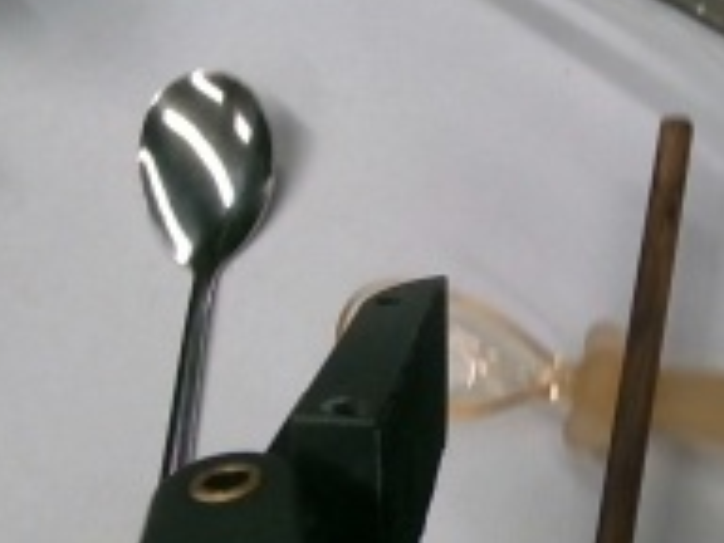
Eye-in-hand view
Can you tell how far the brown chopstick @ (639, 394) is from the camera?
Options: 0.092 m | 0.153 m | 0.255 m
0.153 m
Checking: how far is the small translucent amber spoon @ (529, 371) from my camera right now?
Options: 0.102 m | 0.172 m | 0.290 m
0.172 m
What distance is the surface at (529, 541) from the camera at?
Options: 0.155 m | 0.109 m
0.155 m
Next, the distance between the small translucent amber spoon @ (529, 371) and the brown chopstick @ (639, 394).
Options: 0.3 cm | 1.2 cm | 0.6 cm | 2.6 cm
2.6 cm
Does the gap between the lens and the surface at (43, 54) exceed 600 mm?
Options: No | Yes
No
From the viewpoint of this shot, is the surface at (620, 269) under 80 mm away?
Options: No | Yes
No
